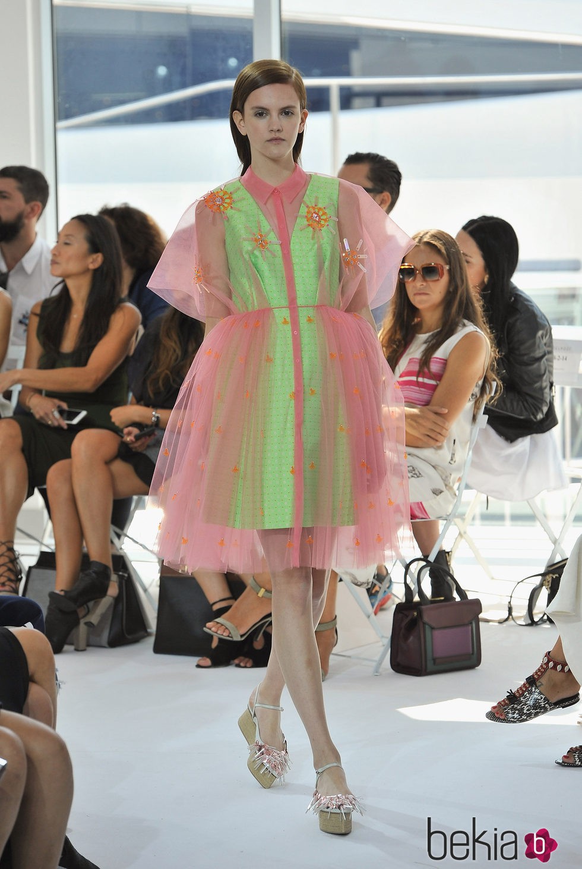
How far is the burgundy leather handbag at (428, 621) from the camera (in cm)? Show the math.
Endpoints: (422, 557), (422, 677)
Real span ≈ 37.5 cm
Span in pixels = 677 - 557 = 120 px
Focal length ≈ 2120 px
Depth = focal length * real span / span in pixels = 2120 * 37.5 / 120 = 662.5 cm
